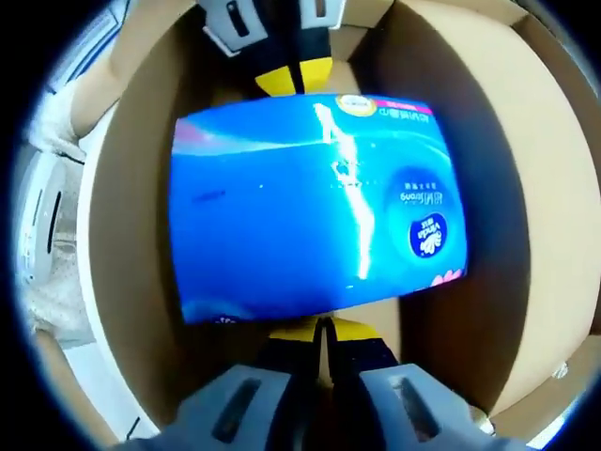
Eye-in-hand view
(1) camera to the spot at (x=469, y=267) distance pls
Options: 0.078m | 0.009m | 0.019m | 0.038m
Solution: 0.078m
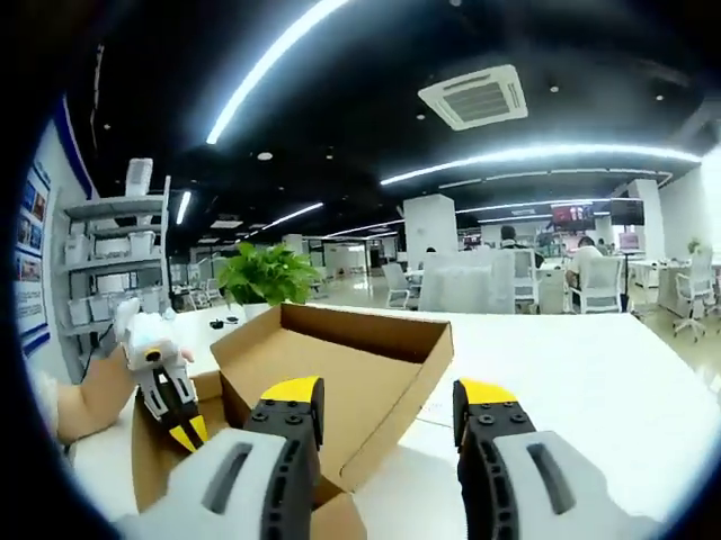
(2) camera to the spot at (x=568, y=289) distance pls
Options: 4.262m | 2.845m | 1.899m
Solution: 1.899m
